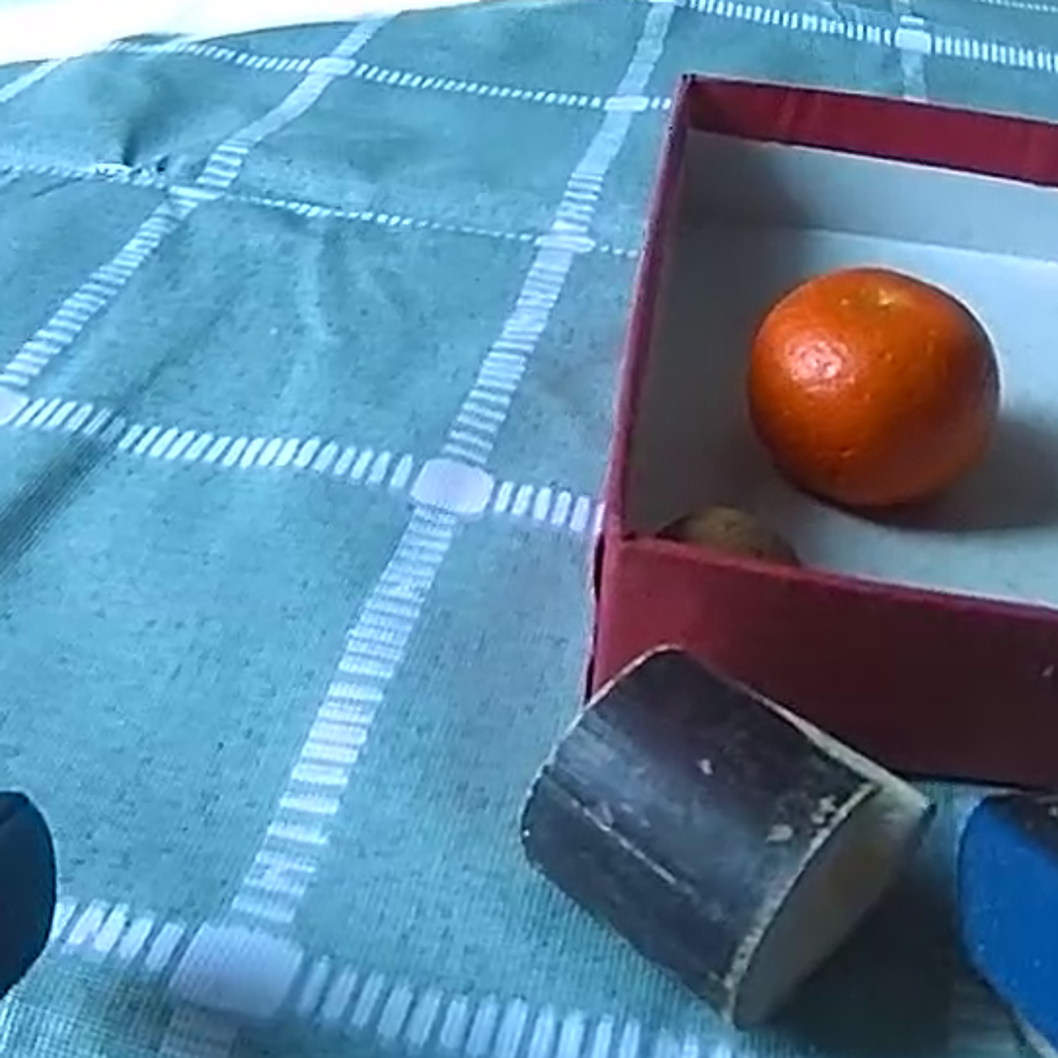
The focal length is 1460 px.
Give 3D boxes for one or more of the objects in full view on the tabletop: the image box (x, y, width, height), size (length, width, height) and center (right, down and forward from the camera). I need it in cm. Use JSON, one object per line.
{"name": "dark purple cylindrical piece", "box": [520, 649, 409, 378], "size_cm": [3.6, 2.8, 3.1], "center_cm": [2.0, 3.8, 16.1]}

